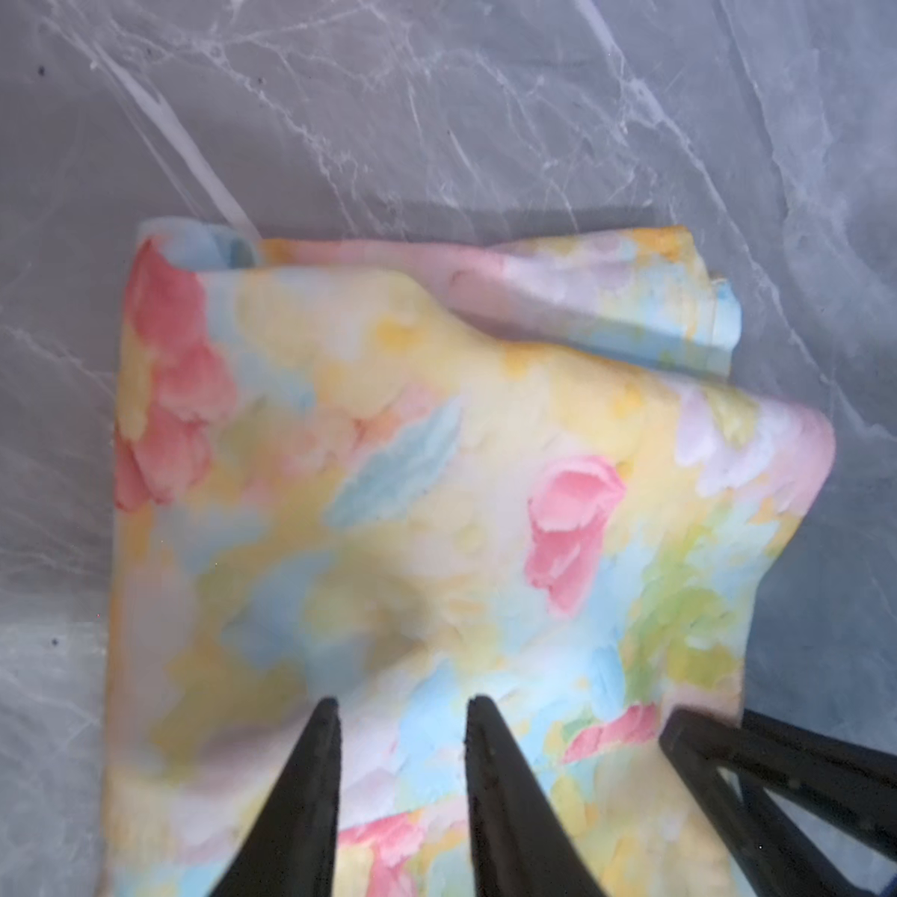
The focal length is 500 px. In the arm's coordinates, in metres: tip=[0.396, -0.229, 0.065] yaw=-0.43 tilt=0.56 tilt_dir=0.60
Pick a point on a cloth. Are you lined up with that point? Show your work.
Cloth: pixel (427, 512)
Spot straight below the gripper: (393, 695)
Error right in the picture ≈ 0.005 m
Error up in the picture ≈ 0.037 m
Picture right, in the arm's axes = (cos(yaw), sin(yaw)) = (cos(-0.43), sin(-0.43)) = (0.909, -0.417)
Picture up, in the arm's axes = (-sin(yaw), cos(yaw)) = (0.417, 0.909)
Move = error right × picture right + error up × picture up = 0.005 × (0.909, -0.417) + 0.037 × (0.417, 0.909) = (0.020, 0.032) m
New position = tip + move = (0.396, -0.229) + (0.020, 0.032) = (0.416, -0.197) m
Distance to move = √(0.020² + 0.032²) = 0.038 m
Lined up (within 0.02 m)? 0.038 ≥ 0.02, so no
